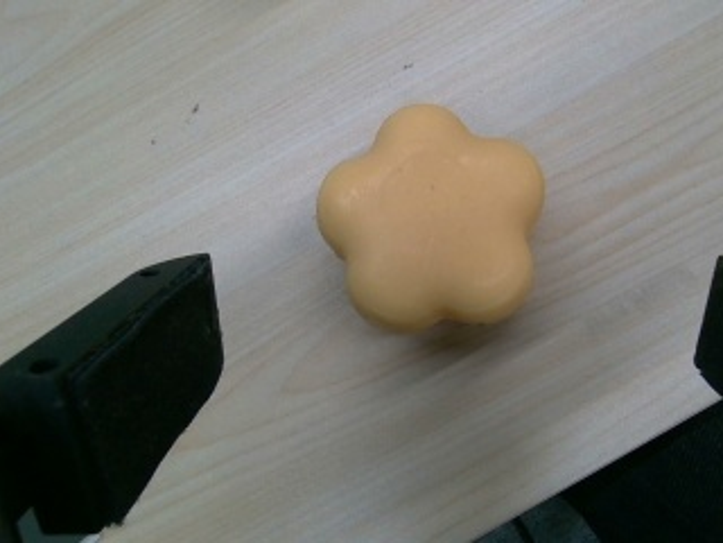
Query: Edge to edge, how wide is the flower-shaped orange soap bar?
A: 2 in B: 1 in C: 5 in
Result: A
